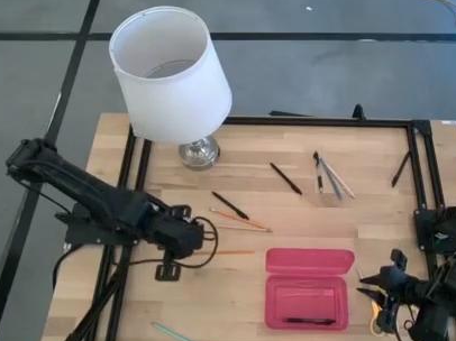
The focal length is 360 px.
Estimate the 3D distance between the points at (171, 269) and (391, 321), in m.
0.485
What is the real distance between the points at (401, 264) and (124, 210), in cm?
60.2
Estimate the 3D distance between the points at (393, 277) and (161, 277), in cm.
49.7
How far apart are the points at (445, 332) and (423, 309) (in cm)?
5.3
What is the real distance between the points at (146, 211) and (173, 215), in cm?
16.9
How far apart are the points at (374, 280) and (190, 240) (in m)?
0.438
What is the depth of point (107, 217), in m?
0.886
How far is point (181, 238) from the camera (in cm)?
69.3
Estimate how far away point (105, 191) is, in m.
0.677
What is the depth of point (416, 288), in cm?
74.8
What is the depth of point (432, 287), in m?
0.686
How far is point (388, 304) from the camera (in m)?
0.776
